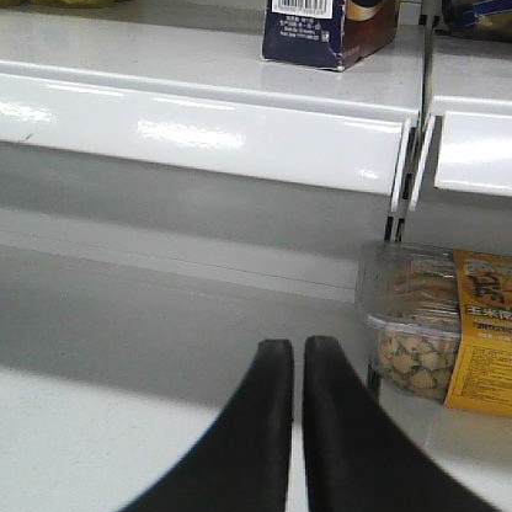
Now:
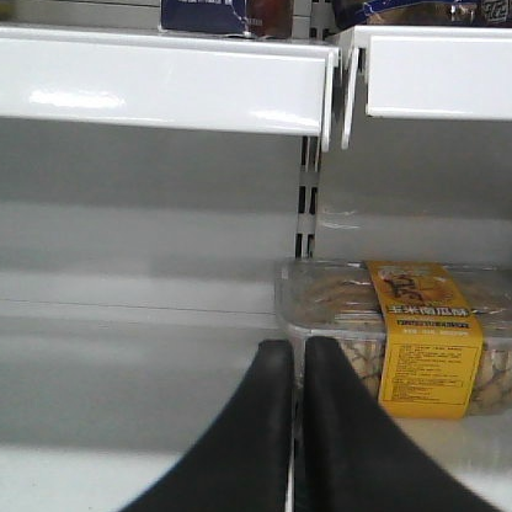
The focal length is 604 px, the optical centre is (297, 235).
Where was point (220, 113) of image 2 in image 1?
[302, 167]
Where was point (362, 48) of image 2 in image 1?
[438, 116]
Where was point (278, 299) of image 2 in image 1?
[361, 285]
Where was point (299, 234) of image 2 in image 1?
[390, 217]
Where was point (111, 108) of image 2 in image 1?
[208, 156]
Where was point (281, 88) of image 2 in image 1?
[359, 148]
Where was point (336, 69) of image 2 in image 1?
[414, 129]
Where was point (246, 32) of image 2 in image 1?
[340, 66]
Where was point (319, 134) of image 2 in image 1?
[390, 194]
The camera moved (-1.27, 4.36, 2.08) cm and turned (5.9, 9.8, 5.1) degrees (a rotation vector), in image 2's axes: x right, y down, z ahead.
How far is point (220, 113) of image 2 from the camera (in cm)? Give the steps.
Same point in image 1: (302, 167)
Lens distortion: small
Without the rotation = (302, 167) rotated by (-5.9, -9.8, -5.1) degrees = (195, 234)
Parallax in y = 234 − 113 = 121 px
Pixels from centre = 234 − 235 = -1 px
Depth = (focal length × move down − pixels from centre × move ahead) / parallax = (604 × 4.36 − (-1) × 2.08) / 121 = (2633.44 − (-2.08)) / 121 = 2635.52 / 121 = 21.8 cm
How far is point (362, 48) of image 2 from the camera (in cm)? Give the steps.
Same point in image 1: (438, 116)
Lens distortion: small
Without the rotation = (438, 116) rotated by (-5.9, -9.8, -5.1) degrees = (323, 175)
Parallax in y = 175 − 48 = 127 px
Pixels from centre = 175 − 235 = -60 px
Depth = (focal length × move down − pixels from centre × move ahead) / parallax = (604 × 4.36 − (-60) × 2.08) / 127 = (2633.44 − (-124.8)) / 127 = 2758.24 / 127 = 21.7 cm
